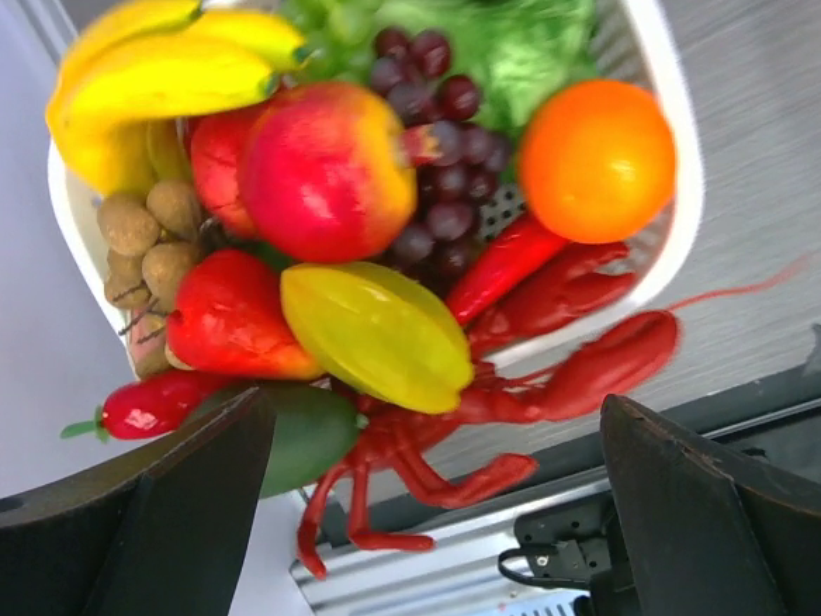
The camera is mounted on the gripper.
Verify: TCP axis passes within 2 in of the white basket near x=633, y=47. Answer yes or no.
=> no
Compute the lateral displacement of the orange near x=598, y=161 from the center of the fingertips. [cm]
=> right 6.9 cm
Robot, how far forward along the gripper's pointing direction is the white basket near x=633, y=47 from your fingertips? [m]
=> about 0.199 m
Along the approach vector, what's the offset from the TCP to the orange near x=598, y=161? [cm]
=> about 12.9 cm
